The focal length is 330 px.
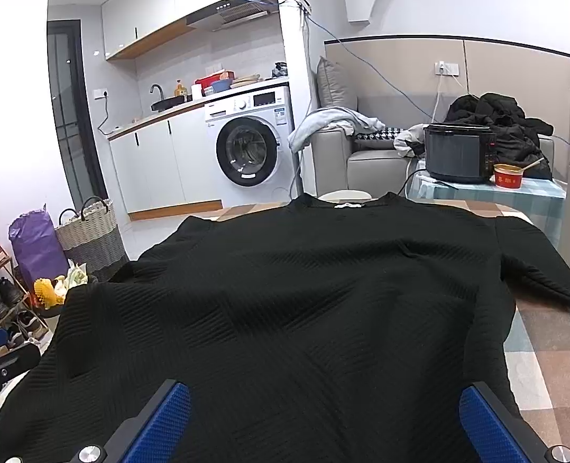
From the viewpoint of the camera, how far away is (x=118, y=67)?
3.01 meters

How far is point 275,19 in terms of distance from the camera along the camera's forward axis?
8.744ft

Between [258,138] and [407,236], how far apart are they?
6.809ft

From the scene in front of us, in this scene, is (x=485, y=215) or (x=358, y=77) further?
(x=358, y=77)

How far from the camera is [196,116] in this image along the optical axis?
263.1 centimetres

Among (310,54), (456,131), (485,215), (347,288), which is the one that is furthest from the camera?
(310,54)

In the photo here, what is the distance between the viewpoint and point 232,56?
291.0 cm

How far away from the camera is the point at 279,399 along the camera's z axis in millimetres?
240

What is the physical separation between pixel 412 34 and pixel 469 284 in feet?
9.27

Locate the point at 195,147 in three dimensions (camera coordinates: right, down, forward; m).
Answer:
(-0.786, -0.762, 2.756)

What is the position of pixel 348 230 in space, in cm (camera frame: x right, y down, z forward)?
(10.2, -0.2, 52.8)

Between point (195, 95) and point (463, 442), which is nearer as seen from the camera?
point (463, 442)

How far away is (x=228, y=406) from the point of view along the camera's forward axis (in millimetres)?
243

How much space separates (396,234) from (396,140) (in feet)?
5.15

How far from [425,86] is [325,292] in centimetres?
274.0

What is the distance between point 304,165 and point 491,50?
79.25 inches

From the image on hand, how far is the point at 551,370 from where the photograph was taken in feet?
0.67

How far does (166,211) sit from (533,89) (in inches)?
145.66

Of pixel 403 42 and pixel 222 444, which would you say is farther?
pixel 403 42

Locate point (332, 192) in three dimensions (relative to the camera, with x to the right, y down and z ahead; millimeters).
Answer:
(283, -241, 1978)

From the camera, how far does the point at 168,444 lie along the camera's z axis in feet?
0.29

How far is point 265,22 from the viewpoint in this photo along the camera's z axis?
8.858ft

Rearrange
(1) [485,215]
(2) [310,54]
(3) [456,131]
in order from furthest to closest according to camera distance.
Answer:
(2) [310,54], (3) [456,131], (1) [485,215]
